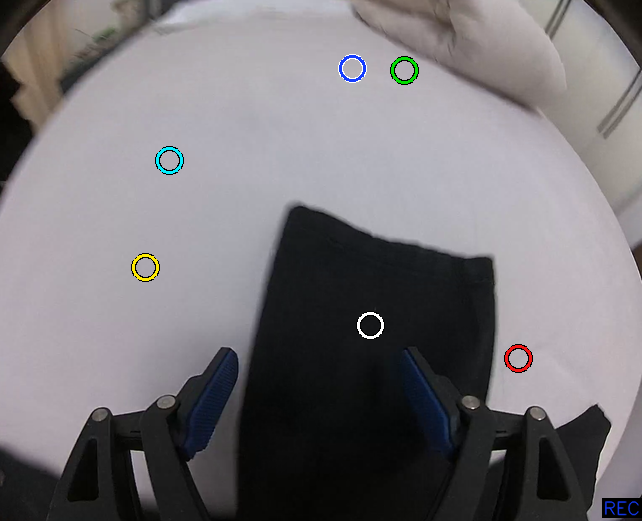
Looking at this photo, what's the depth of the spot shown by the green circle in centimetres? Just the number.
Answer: 42.2
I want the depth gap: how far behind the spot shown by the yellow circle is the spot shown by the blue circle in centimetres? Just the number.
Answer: 21.1
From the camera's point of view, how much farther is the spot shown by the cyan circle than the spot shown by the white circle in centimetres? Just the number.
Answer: 5.8
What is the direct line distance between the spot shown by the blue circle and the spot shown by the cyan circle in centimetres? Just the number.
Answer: 36.2
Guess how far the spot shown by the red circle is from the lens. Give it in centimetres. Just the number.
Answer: 17.4
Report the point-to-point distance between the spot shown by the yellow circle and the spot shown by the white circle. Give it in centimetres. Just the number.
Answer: 17.0
